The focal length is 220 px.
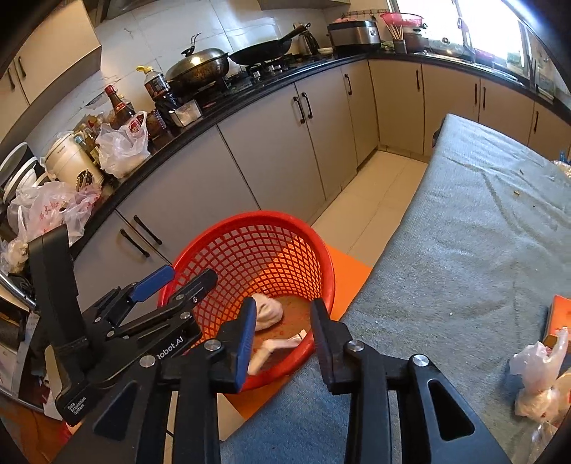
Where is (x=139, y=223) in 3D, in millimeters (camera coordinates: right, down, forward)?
(-401, -64, 525)

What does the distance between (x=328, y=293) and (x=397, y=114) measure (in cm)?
150.2

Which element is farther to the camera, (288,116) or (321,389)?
(288,116)

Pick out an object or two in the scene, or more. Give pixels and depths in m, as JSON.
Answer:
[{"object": "grey-clothed worktop", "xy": [464, 250], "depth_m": 0.159}]

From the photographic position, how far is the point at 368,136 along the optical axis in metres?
1.27

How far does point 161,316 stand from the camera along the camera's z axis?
12.8 cm

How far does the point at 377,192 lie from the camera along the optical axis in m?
1.22

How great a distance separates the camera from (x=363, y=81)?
38.58 inches

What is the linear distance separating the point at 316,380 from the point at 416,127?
5.122 feet

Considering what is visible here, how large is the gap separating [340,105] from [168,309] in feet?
3.89

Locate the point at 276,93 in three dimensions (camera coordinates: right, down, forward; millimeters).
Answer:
(-17, -565, 665)

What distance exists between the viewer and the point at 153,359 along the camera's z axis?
0.207ft

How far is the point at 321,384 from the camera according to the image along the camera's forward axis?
0.14 m

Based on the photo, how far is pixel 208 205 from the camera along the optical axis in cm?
68.7

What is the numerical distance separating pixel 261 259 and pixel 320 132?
84.5cm

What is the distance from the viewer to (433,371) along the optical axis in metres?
0.06

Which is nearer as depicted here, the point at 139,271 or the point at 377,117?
the point at 139,271
